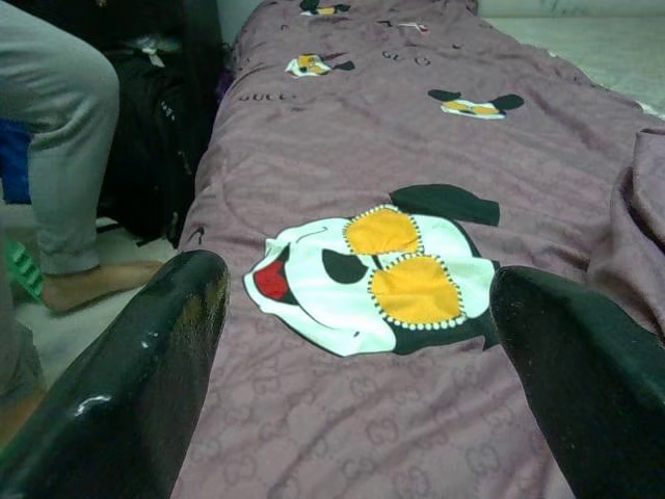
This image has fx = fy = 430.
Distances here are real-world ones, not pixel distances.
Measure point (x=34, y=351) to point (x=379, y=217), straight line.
0.727 metres
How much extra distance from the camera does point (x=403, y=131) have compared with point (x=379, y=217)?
0.166 metres
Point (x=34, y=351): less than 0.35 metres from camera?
No
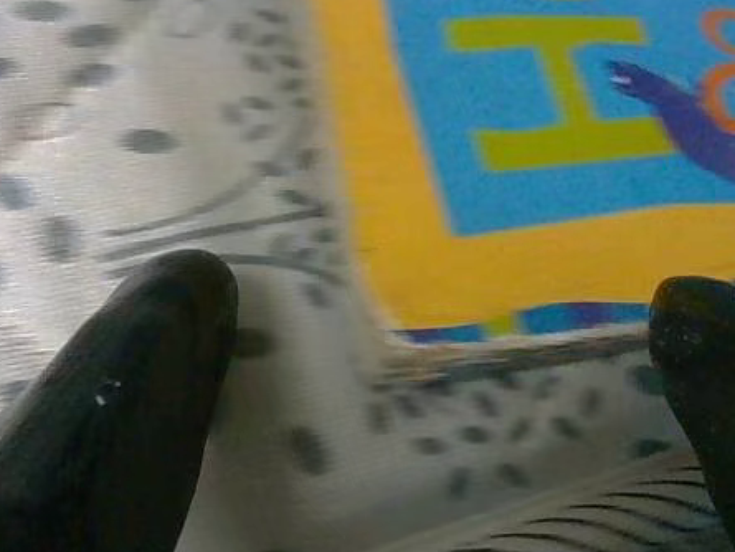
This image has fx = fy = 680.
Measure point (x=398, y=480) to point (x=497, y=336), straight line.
0.027 metres
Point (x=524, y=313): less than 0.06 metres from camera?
No
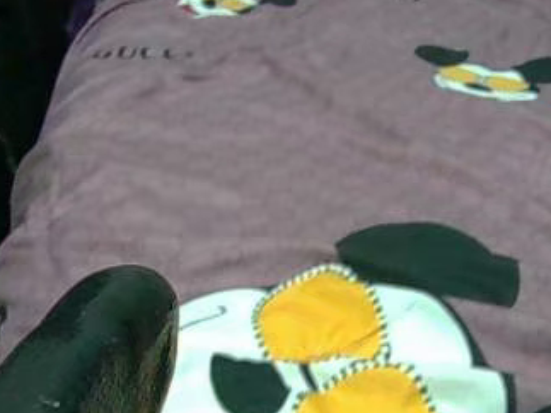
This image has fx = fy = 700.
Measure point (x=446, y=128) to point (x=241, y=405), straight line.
0.314 metres
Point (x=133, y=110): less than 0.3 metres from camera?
No
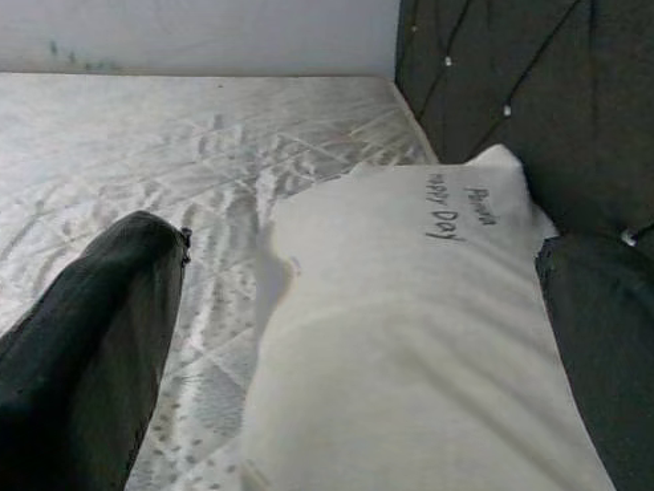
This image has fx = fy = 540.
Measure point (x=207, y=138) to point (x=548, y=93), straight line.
0.643 metres
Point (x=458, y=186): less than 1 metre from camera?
Yes
